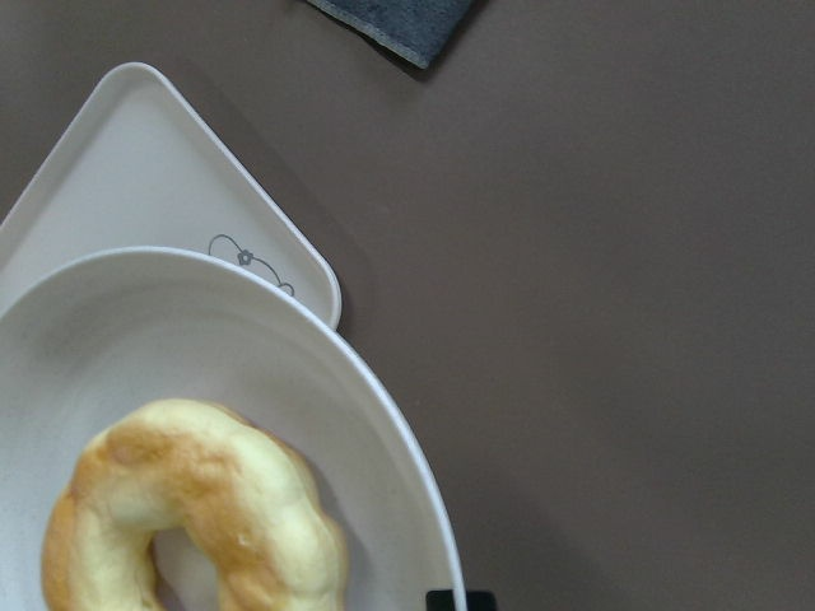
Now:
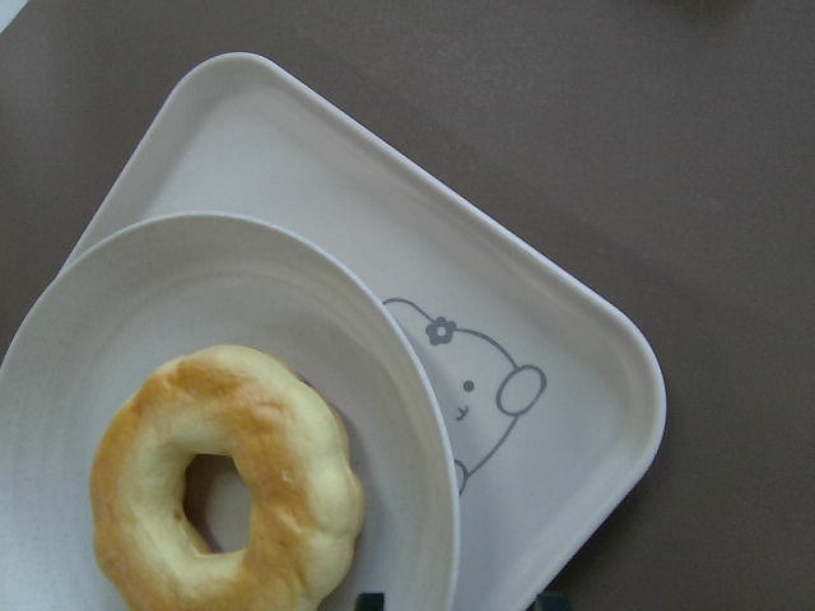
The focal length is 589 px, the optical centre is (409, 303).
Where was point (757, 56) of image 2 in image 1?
[404, 111]
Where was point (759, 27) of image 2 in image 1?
[409, 94]
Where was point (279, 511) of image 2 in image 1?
moved
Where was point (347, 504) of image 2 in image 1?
moved
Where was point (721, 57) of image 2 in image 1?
[388, 107]
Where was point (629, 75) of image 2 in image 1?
[344, 106]
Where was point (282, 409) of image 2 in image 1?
moved
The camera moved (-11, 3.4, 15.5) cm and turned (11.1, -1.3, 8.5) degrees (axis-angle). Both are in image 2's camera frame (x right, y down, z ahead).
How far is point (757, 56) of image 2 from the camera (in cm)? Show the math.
In image 1: (404, 111)
Lens distortion: small
Without the rotation = (404, 111) rotated by (-11.1, 1.3, -8.5) degrees = (398, 233)
Parallax in x = 398 - 757 = -359 px
Pixels from centre = 398 - 409 = -11 px
Depth = (focal length * move right - pixels from centre * move ahead) / parallax = (589 * (-11) - (-11) * 15.5) / (-359) = (-6479 - (-170.5)) / (-359) = -6308.5 / (-359) = 17.6 cm
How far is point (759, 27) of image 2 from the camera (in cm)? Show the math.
In image 1: (409, 94)
Lens distortion: small
Without the rotation = (409, 94) rotated by (-11.1, 1.3, -8.5) degrees = (401, 216)
Parallax in x = 401 - 759 = -358 px
Pixels from centre = 401 - 409 = -8 px
Depth = (focal length * move right - pixels from centre * move ahead) / parallax = (589 * (-11) - (-8) * 15.5) / (-358) = (-6479 - (-124)) / (-358) = -6355 / (-358) = 17.8 cm
